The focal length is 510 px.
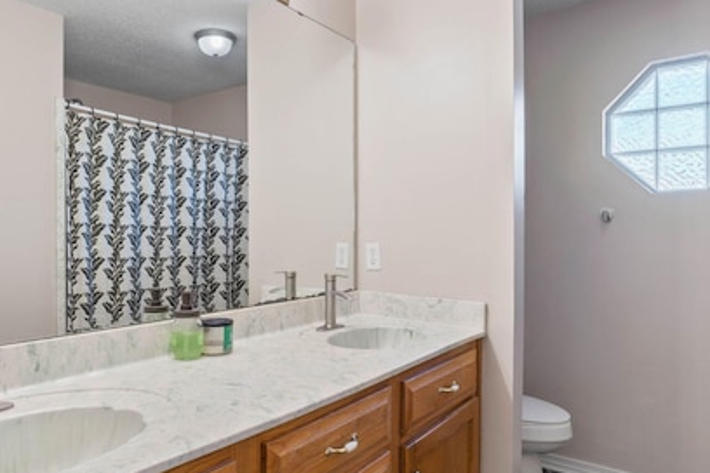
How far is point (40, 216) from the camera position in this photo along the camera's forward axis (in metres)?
1.21

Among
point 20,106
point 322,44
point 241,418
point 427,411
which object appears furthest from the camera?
point 322,44

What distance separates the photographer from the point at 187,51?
63.6 inches

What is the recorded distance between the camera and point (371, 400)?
1.30 m

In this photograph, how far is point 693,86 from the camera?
2441 millimetres

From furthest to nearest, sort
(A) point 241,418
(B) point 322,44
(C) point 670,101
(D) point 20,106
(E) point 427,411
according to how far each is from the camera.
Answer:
(C) point 670,101 → (B) point 322,44 → (E) point 427,411 → (D) point 20,106 → (A) point 241,418

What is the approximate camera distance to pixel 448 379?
5.45 ft

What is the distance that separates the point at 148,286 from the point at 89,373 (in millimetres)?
292

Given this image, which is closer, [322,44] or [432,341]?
[432,341]

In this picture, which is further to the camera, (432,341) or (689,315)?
(689,315)

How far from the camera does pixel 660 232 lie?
2474mm

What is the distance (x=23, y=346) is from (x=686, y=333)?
103 inches

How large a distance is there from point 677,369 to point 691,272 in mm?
453

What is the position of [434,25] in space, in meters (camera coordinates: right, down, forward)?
(0.31, -0.84, 2.02)

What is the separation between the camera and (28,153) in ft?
3.86

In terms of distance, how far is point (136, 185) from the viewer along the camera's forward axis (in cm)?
143

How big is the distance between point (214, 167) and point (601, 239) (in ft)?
6.36

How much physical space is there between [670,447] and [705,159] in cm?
133

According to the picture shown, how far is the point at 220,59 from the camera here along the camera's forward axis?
1686mm

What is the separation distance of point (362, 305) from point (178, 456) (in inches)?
55.7

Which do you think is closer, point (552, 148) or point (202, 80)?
point (202, 80)

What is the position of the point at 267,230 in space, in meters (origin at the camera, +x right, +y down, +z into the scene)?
(-0.33, -0.02, 1.87)

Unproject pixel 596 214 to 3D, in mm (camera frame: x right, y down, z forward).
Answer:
(1190, -110, 2616)
